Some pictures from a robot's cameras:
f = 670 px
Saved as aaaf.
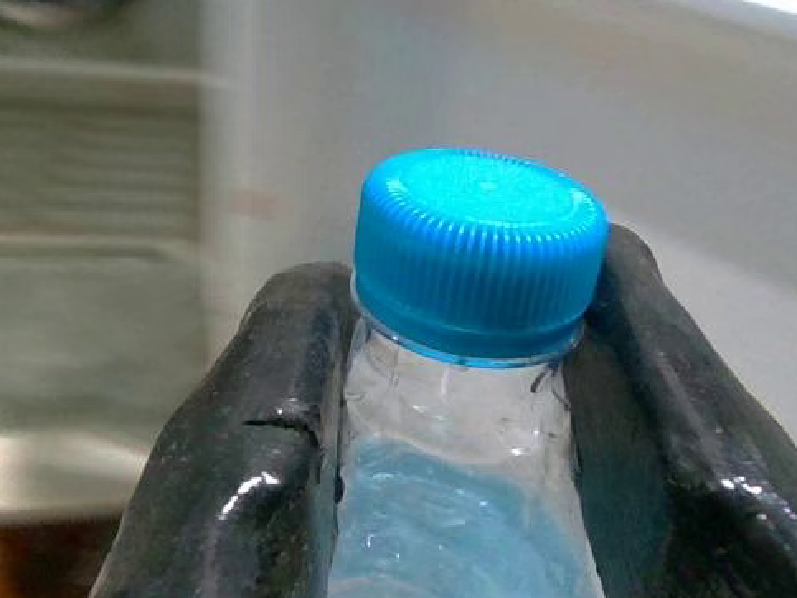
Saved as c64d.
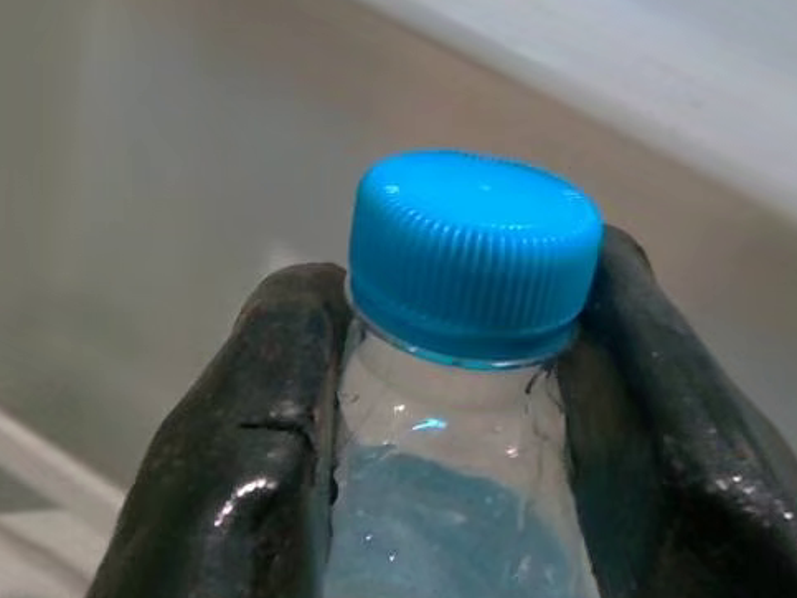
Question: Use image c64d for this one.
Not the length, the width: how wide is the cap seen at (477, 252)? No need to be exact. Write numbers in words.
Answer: one inch

